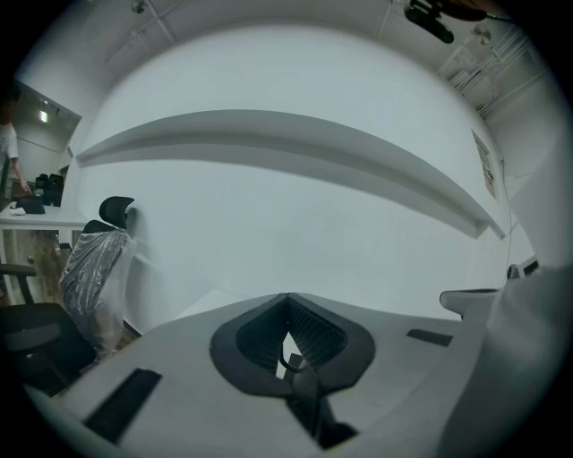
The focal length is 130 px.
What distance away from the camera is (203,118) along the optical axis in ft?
1.389

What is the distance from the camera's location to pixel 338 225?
0.527 m

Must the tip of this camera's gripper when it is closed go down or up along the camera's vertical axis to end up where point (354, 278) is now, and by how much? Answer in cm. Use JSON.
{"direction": "down", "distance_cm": 15.8}

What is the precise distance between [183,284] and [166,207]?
39.0 cm

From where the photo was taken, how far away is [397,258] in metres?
0.521

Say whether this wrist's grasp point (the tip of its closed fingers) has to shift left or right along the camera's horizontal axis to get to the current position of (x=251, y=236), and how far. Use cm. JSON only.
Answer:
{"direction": "left", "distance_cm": 15.1}

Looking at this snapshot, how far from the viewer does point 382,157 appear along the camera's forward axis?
0.462 metres

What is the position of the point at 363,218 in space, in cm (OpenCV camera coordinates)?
(32.1, -4.5, 52.5)

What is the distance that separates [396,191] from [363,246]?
0.312 meters

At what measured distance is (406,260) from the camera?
1.706 ft

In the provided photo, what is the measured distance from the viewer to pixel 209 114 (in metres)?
0.397

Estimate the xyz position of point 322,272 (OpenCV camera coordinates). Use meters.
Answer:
(0.147, 0.176, 0.527)

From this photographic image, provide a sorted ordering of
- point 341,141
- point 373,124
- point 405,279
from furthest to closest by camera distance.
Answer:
point 405,279 → point 341,141 → point 373,124

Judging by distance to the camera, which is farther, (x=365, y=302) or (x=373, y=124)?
(x=365, y=302)

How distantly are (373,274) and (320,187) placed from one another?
0.447 meters

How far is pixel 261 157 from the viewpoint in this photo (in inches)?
21.04

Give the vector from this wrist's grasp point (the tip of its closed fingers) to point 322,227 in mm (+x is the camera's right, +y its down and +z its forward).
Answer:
(136, -60, 418)

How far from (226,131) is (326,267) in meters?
0.755

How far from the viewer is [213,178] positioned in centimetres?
53.6

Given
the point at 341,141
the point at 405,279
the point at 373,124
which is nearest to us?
the point at 373,124

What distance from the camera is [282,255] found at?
20.88 inches

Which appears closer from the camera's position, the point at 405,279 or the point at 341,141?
the point at 341,141

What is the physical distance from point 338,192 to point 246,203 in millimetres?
381

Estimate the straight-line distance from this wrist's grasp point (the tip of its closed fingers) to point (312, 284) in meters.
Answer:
0.464

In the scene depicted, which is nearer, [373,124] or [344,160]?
[373,124]

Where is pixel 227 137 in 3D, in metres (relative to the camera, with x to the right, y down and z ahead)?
(-0.278, -0.436, 0.537)

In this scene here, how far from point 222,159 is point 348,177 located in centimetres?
56.2
